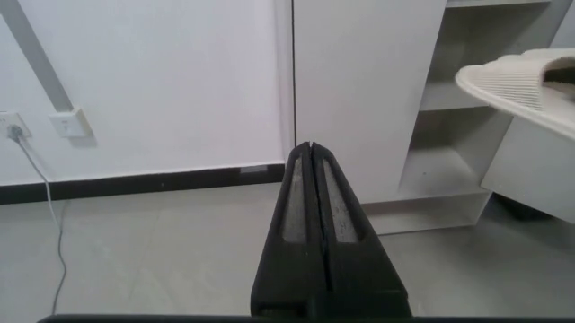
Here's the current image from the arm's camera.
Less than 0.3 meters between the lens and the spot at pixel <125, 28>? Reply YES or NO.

NO

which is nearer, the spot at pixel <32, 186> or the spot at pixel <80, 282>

spot at pixel <80, 282>

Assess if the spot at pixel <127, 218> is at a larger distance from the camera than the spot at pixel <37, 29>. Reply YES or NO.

YES

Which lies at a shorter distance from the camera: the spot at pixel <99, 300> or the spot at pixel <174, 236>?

spot at pixel <99, 300>

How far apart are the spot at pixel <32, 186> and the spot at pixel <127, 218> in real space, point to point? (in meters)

0.246

